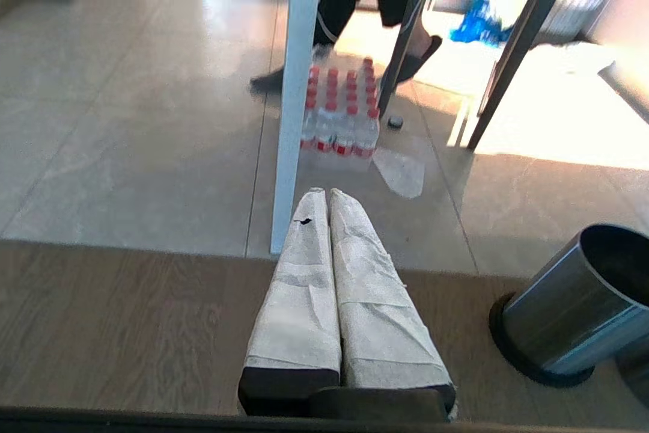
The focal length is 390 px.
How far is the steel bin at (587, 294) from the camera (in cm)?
71.7
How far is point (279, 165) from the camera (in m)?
0.774
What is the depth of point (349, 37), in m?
1.922
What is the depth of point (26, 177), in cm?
109.3
